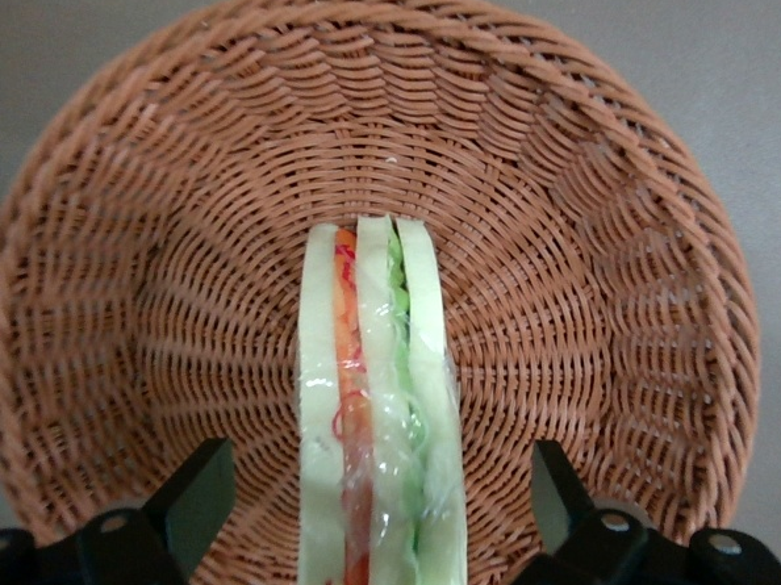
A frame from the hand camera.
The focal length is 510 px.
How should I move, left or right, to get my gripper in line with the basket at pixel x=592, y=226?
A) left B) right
B) right
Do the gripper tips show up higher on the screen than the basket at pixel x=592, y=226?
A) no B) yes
A) no
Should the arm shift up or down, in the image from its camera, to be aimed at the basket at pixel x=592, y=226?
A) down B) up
B) up
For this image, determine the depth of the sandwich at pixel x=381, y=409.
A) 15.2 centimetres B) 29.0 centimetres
A) 15.2 centimetres
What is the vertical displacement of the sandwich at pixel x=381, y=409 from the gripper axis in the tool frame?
1.7 centimetres up
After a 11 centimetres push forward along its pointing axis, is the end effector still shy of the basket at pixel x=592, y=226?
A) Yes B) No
B) No
